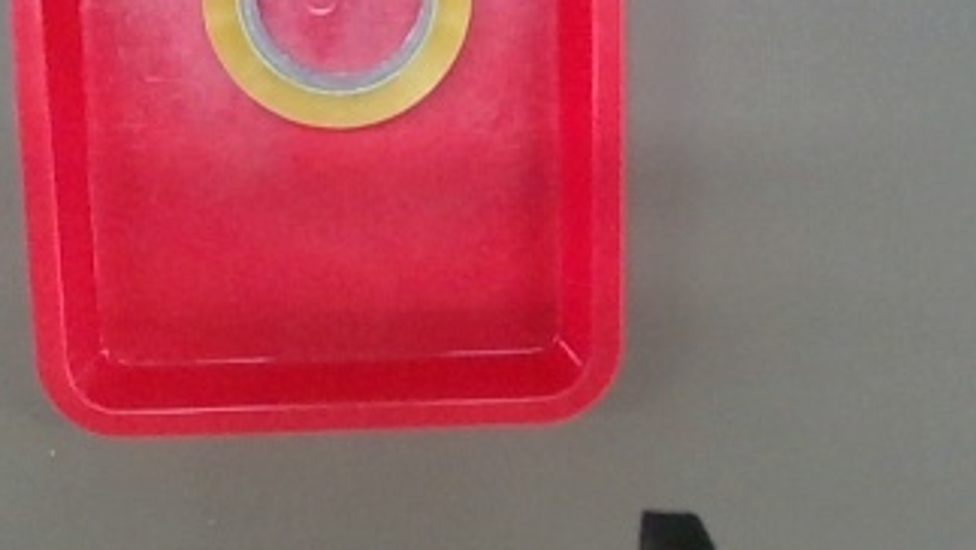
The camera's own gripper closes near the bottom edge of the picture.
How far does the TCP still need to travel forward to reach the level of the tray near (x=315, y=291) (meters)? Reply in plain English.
Measured along the approach axis, the fingertips are short of the tray near (x=315, y=291) by 0.382 m.
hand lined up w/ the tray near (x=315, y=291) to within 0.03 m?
No.
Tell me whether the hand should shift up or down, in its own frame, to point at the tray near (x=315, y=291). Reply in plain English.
In the gripper's frame, the vertical direction toward the tray near (x=315, y=291) is down.
